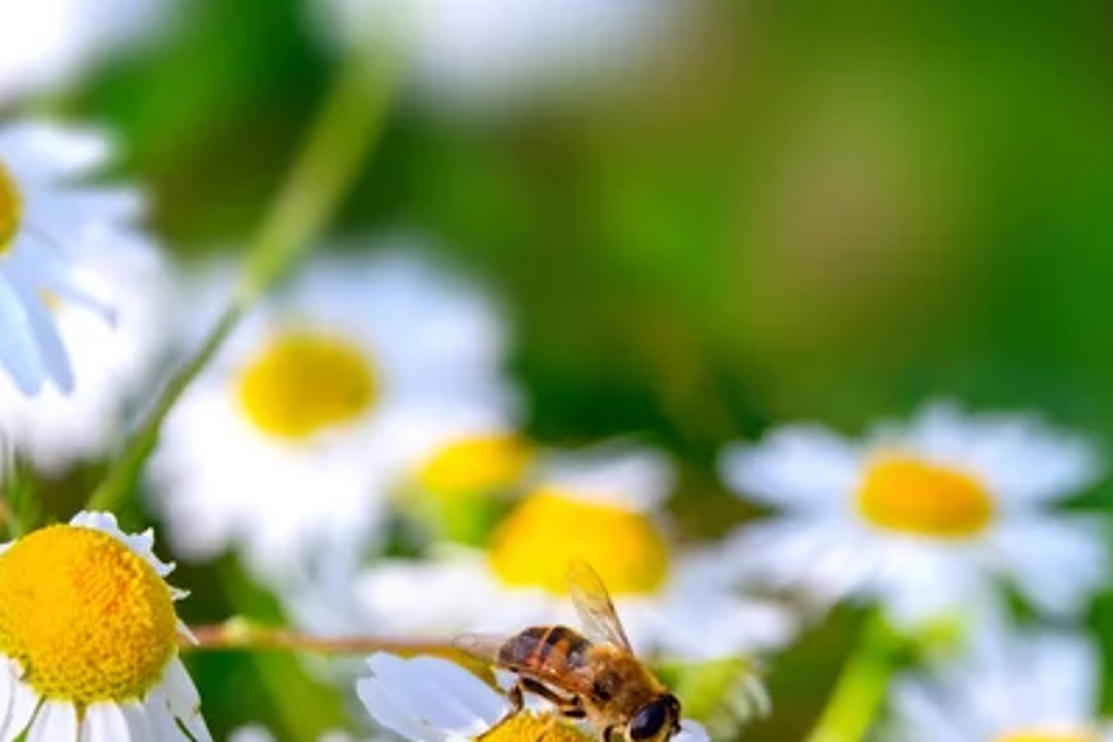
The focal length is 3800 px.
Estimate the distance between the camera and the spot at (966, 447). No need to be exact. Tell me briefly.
About 304 millimetres from the camera.
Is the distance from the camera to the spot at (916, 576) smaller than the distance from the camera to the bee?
No
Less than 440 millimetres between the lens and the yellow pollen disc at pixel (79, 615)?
Yes
